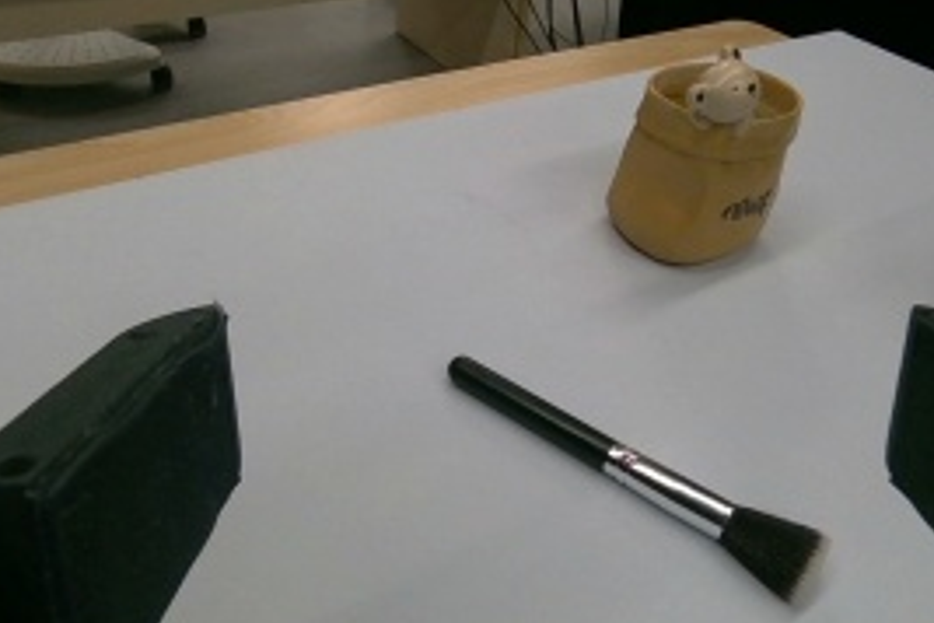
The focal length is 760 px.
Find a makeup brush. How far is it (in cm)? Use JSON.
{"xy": [778, 547], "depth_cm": 24.1}
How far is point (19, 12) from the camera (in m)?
1.25
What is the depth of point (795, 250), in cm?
39.8
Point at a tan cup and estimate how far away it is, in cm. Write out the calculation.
Pixel: (690, 197)
Edge pixels: (631, 139), (777, 188)
Apparent size = √((777 - 631)² + (188 - 139)²) = 154 px
Physical size ≈ 7.4 cm
Depth = focal length × physical size / apparent size = 760 × 7.4 / 154 = 36.5 cm
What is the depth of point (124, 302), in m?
0.33
